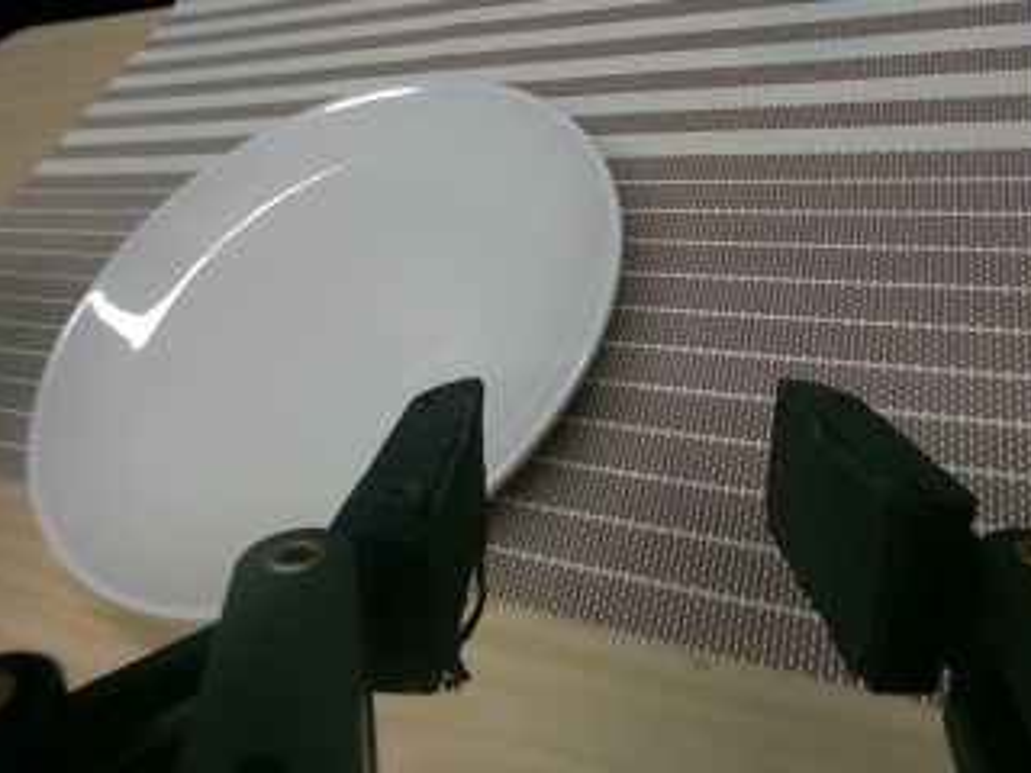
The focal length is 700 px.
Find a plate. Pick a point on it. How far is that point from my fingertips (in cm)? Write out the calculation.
Where the fingertips would meet: at (624, 426), depth ≈ 11.2 cm
Plate: at (381, 256), depth ≈ 24.4 cm
Forward = object depth − fingertip depth = 24.4 − 11.2 = 13.2 cm
Right of the fingertips ≈ -7.4 cm
Down from the fingertips ≈ -5.2 cm
Distance = √(forward² + right² + down²) = √(13.2² + (-7.4)² + (-5.2)²) = 16.0 cm
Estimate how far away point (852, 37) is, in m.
0.238
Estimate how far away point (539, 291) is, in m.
0.210
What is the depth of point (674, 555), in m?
0.162
